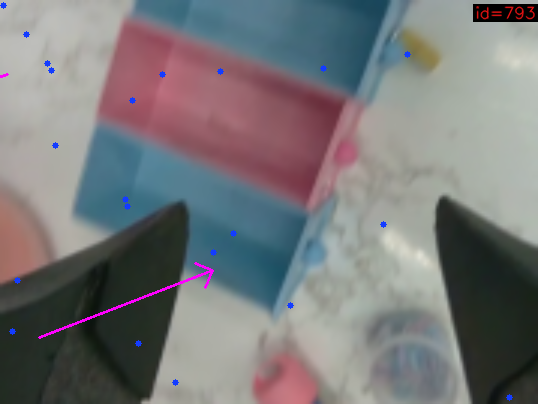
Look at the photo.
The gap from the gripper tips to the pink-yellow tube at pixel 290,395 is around 25.6 centimeters.
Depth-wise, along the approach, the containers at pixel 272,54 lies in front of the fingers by 21.2 centimeters.
